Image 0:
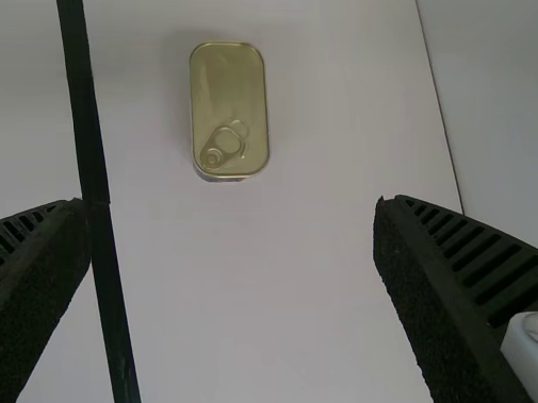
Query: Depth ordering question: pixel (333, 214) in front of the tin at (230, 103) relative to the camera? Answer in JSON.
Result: {"result": false}
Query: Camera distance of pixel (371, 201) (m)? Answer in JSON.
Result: {"result_m": 0.366}
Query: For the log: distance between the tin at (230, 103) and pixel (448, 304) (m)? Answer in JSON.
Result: {"result_m": 0.248}
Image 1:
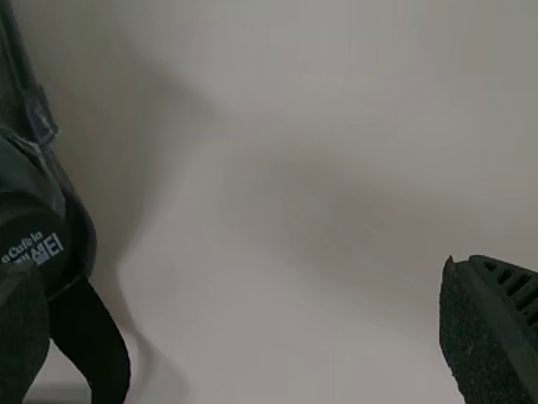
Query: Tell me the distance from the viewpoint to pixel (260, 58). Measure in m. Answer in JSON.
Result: {"result_m": 0.288}
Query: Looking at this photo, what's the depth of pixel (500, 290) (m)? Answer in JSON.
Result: {"result_m": 0.098}
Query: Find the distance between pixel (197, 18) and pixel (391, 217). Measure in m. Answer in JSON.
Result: {"result_m": 0.155}
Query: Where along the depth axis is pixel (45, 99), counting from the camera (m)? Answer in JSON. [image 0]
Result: {"result_m": 0.314}
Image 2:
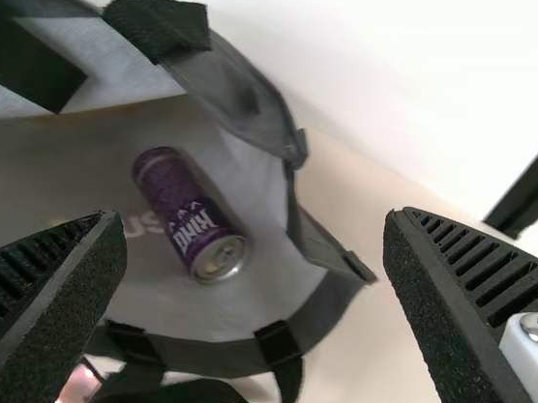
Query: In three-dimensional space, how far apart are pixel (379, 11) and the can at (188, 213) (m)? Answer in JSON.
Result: {"result_m": 0.269}
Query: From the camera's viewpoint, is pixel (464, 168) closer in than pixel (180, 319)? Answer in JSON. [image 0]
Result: {"result": false}
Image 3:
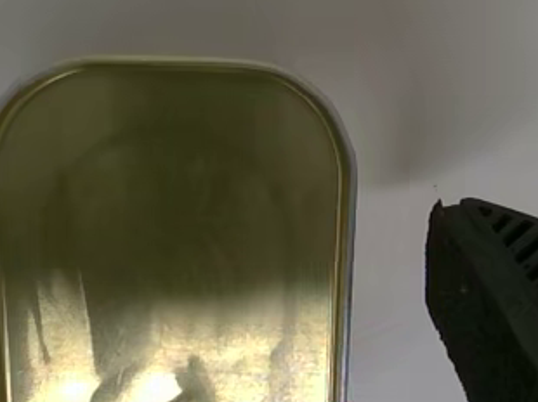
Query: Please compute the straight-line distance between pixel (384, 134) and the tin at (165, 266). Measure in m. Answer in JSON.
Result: {"result_m": 0.067}
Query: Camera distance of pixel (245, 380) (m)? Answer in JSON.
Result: {"result_m": 0.110}
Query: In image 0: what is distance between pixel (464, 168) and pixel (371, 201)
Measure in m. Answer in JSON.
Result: {"result_m": 0.095}
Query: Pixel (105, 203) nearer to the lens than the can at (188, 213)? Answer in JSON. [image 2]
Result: {"result": false}
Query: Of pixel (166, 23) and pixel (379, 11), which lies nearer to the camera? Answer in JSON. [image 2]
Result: {"result": "pixel (166, 23)"}
